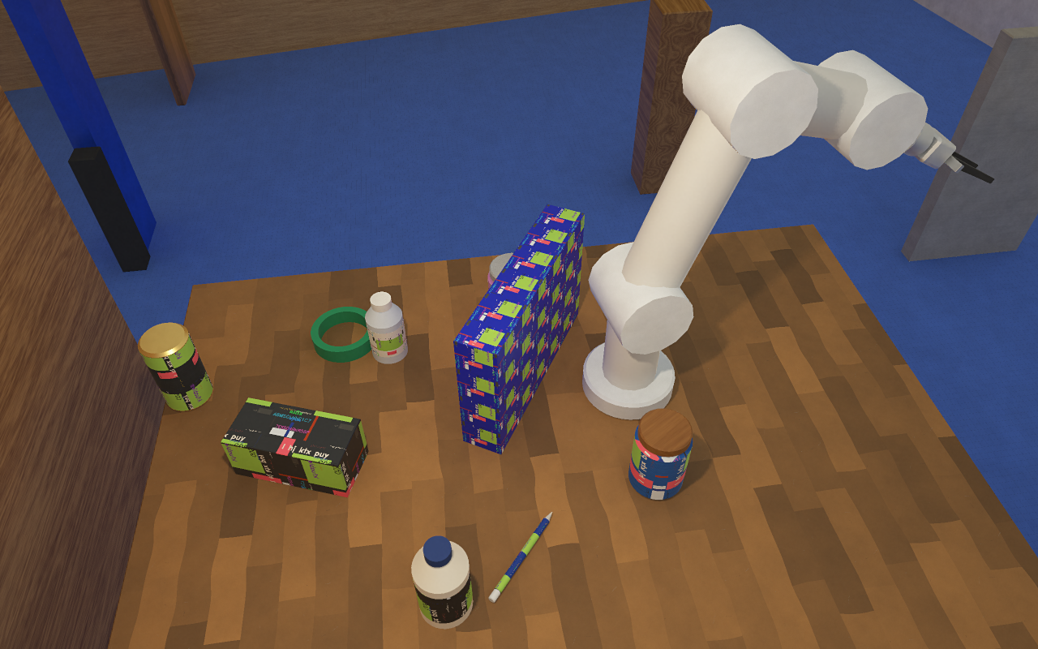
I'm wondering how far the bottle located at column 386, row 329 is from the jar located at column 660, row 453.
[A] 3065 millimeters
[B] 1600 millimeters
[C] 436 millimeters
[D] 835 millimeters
C
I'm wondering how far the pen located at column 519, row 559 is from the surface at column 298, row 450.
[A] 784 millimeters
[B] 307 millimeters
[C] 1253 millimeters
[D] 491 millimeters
B
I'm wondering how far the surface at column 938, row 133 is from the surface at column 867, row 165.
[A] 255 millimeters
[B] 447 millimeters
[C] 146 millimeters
C
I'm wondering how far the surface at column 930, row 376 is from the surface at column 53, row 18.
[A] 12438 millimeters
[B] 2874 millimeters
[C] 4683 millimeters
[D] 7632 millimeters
B
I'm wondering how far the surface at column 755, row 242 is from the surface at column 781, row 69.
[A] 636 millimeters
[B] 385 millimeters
A
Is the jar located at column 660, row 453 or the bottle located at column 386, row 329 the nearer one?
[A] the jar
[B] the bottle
A
